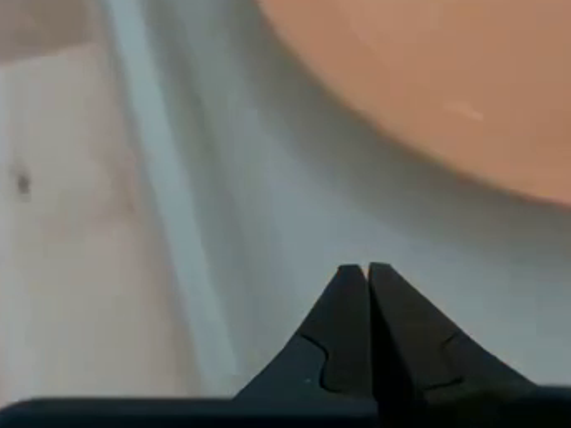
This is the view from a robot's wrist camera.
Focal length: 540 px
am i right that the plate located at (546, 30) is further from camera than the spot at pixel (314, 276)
yes
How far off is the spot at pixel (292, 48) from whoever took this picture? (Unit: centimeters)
18 cm
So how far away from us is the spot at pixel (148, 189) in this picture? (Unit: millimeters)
173 mm
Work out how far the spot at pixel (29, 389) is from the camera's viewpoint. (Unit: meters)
0.15 m
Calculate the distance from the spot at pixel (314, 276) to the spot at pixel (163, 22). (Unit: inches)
4 in
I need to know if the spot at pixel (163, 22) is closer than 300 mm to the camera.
yes
